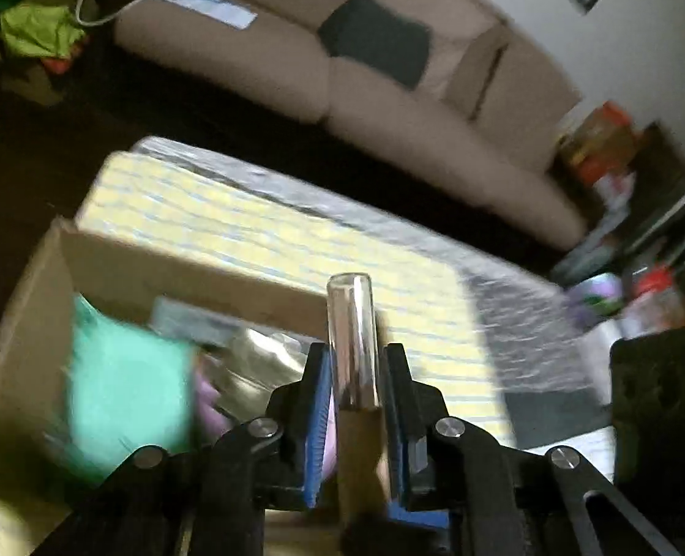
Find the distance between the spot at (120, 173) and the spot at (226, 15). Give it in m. It comes to 0.758 m.
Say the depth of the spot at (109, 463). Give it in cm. The spot at (109, 463) sits about 15.8 cm away.
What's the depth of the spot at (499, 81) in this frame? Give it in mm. Estimated at 1372 mm.
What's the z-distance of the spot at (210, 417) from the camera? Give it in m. I'd say 0.215 m.
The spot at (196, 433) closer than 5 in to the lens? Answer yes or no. No
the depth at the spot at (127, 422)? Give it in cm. 17.9 cm, roughly.
